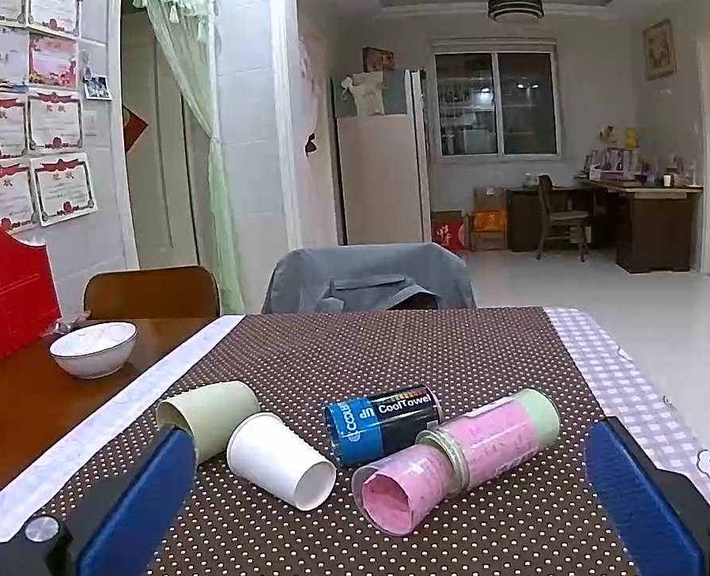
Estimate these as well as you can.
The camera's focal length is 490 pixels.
A straight line from the surface at (212, 545) to the surface at (110, 399) would be 0.384 metres long.
The camera sees the surface at (390, 306) at a depth of 1.134 metres.
Of the surface at (565, 253) and the surface at (212, 545), the one nearer the lens is the surface at (212, 545).
The photo places the surface at (273, 198) at a depth of 2.582 metres.
Measured from the camera, the surface at (110, 399) is 0.656 metres away.
From the lens, the surface at (527, 535) is about 0.343 metres away.
Relative to the camera, the surface at (304, 161) sits at a depth of 2.855 metres.
